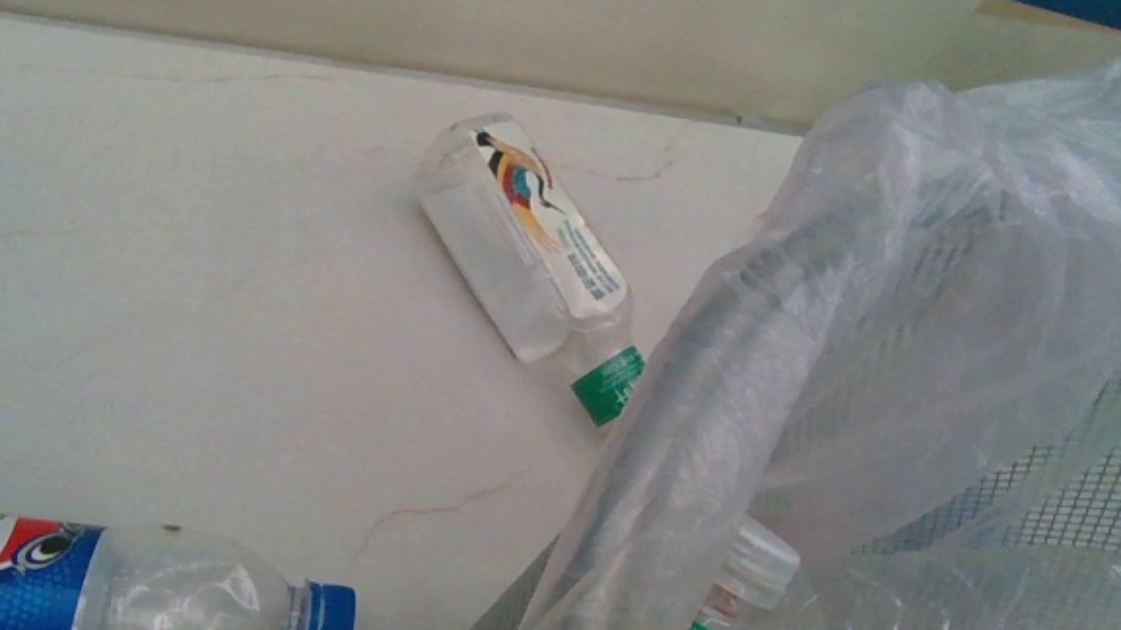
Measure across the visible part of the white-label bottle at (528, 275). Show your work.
True size ≈ 7.2 cm
Edge pixels: (482, 307), (593, 231)
Size in pixels = sqrt((593 - 482)^2 + (307 - 231)^2) = 135 px
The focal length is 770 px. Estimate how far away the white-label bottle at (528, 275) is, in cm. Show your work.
Distance from the camera = focal length * true size / size in pixels = 770 * 7.2 / 135 = 41.1 cm
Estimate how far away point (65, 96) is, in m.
0.398
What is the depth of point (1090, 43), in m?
0.642
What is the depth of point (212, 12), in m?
0.456
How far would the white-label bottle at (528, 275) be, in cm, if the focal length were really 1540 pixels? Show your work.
Distance from the camera = focal length * true size / size in pixels = 1540 * 7.2 / 135 = 82.1 cm
